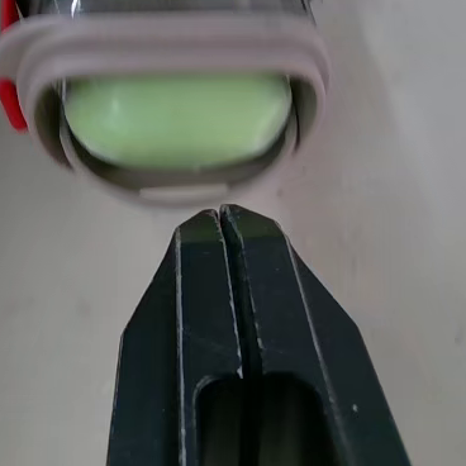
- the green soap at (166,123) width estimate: 17 mm
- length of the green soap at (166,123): 42 mm
